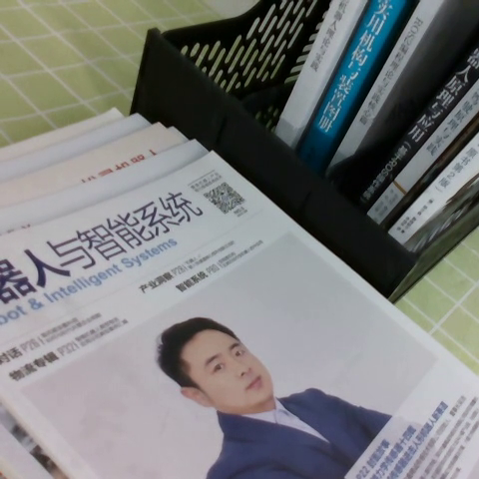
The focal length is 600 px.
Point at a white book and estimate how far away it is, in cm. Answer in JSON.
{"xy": [342, 17], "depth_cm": 37.5}
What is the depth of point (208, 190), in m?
0.39
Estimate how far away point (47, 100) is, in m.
0.46
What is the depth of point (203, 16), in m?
0.63
